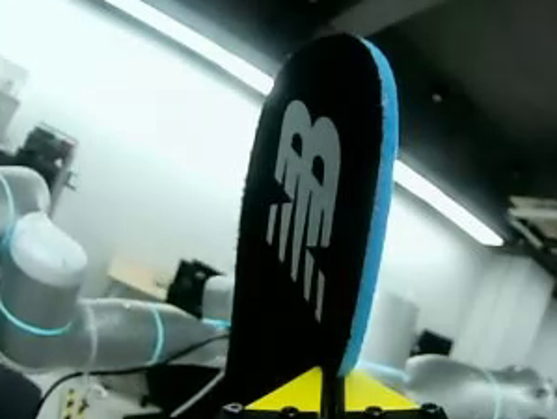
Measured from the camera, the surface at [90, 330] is 0.44 meters away.
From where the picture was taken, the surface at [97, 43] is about 2.77 meters away.
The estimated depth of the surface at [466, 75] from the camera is 2.84 meters.
